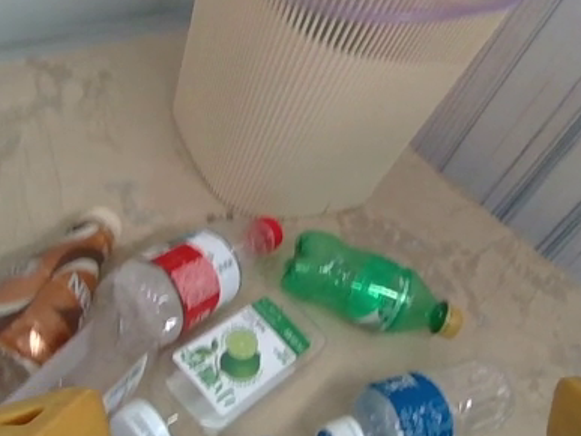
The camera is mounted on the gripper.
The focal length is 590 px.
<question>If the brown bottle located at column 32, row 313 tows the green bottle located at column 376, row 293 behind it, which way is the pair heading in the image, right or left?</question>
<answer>left</answer>
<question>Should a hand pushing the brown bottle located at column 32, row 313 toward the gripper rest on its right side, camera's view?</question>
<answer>no</answer>
